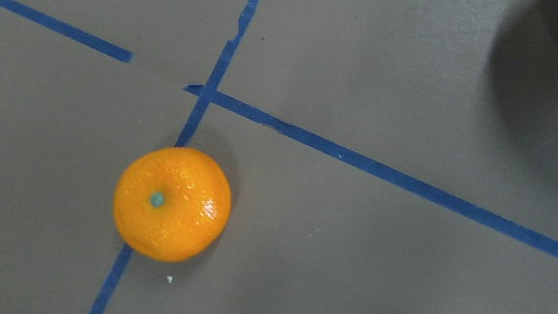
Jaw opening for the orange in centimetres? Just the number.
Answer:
8
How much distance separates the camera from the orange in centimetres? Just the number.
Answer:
28
